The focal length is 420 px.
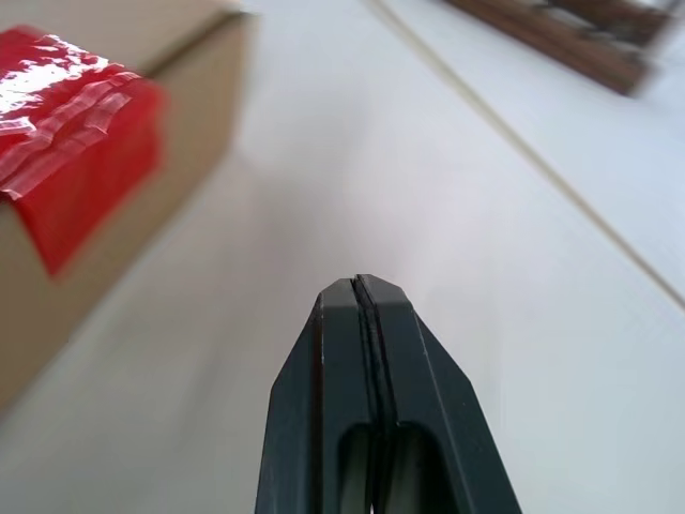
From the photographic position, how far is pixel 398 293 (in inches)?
3.18

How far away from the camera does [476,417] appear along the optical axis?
6.1cm

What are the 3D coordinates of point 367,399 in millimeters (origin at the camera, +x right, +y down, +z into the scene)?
(4, 20, 59)

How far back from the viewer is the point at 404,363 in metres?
0.06

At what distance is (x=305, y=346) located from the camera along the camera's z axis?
0.07 metres

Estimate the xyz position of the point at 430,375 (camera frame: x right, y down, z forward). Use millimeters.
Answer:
(14, 18, 64)

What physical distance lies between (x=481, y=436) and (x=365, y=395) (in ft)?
0.06

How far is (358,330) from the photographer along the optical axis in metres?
0.07

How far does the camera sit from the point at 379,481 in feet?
0.20

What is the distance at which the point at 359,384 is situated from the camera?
0.200 feet

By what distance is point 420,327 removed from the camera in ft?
0.24

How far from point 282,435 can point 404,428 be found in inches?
0.68

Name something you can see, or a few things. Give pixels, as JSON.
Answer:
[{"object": "tape", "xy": [75, 183]}]
